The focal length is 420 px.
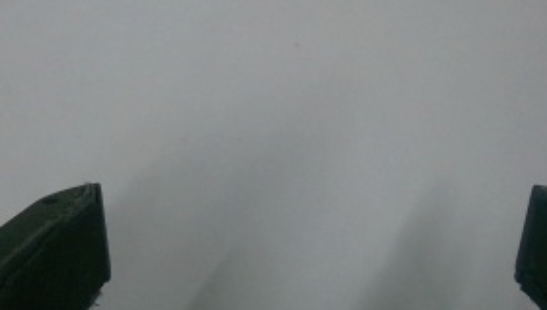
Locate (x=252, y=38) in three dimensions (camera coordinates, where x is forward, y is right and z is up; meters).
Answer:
(0.177, -0.009, 0.048)

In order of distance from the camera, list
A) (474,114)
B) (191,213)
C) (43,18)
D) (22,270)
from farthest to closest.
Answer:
(43,18), (474,114), (191,213), (22,270)

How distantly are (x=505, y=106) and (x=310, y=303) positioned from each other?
0.345ft

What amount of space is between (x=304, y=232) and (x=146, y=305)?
5.2 cm

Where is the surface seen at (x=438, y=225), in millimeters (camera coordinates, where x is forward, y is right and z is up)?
(136, 54, -23)

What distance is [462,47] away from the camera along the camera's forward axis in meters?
0.175

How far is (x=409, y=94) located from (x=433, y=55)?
2.3 cm

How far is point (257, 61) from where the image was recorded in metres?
0.171

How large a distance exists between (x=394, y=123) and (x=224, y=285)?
83 mm

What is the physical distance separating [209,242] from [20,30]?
0.417 ft

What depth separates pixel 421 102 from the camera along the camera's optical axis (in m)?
0.161

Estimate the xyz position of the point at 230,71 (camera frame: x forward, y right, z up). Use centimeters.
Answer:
(16.8, -1.7, 3.3)

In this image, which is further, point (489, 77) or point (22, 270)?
point (489, 77)

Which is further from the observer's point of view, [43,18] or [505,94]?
[43,18]

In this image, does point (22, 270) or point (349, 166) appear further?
point (349, 166)

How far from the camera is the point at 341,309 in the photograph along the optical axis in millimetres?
122

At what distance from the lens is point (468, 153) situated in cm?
14.9

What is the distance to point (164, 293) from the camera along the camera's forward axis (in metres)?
0.125

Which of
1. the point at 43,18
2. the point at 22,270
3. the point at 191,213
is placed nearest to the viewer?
the point at 22,270

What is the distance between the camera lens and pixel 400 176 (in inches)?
5.69

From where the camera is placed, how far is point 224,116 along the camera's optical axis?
15.7cm

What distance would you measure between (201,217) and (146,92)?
5.7 cm

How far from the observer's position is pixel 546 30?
7.07 inches
